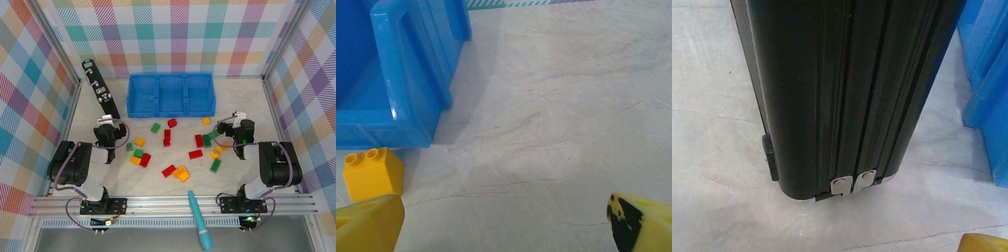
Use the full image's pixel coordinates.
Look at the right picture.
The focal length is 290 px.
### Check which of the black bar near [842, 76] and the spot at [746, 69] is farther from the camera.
the spot at [746, 69]

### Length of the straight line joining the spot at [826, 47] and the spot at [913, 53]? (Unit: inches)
about 1 inch

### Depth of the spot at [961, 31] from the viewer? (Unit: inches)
about 11 inches

